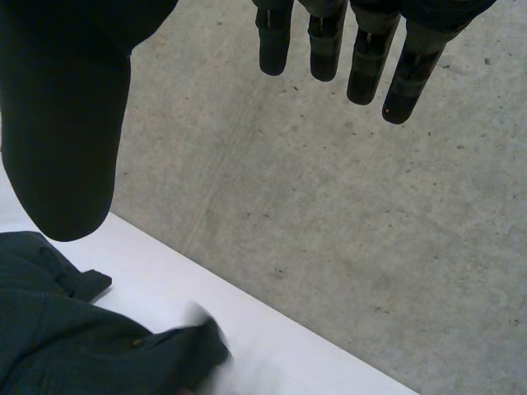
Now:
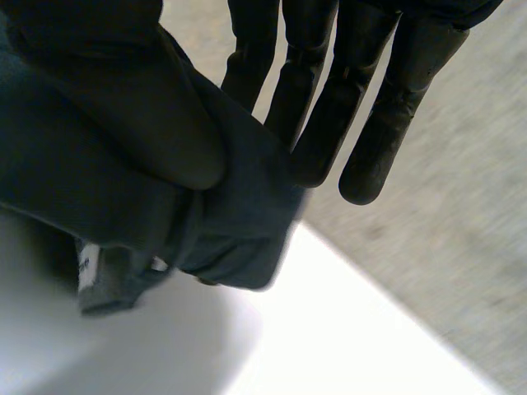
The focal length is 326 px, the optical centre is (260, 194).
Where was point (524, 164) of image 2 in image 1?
[369, 203]
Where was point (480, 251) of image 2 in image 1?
[356, 273]
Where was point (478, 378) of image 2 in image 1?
[376, 373]
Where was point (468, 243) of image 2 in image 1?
[346, 269]
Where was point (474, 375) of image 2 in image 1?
[372, 372]
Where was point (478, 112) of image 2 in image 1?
[329, 168]
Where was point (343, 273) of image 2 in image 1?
[255, 316]
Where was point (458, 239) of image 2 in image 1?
[339, 267]
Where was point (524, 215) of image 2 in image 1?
[378, 240]
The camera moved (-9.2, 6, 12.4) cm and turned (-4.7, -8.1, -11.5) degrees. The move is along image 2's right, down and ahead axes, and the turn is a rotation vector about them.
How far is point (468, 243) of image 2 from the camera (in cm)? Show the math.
In image 1: (346, 269)
Lens distortion: small
Corrected for the turn = (346, 269) rotated by (4.7, 8.1, 11.5) degrees = (380, 265)
Disparity in x = 380 − 468 = -88 px
Pixels from centre = 380 − 260 = 120 px
Depth = (focal length × move right − pixels from centre × move ahead) / disparity = (326 × (-9.2) − 120 × 12.4) / (-88) = (-2999.2 − 1488) / (-88) = -4487.2 / (-88) = 51.0 cm
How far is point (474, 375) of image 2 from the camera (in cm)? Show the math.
In image 1: (372, 372)
Lens distortion: small
Corrected for the turn = (372, 372) rotated by (4.7, 8.1, 11.5) degrees = (383, 370)
Disparity in x = 383 − 474 = -91 px
Pixels from centre = 383 − 260 = 123 px
Depth = (focal length × move right − pixels from centre × move ahead) / disparity = (326 × (-9.2) − 123 × 12.4) / (-91) = (-2999.2 − 1525.2) / (-91) = -4524.4 / (-91) = 49.7 cm
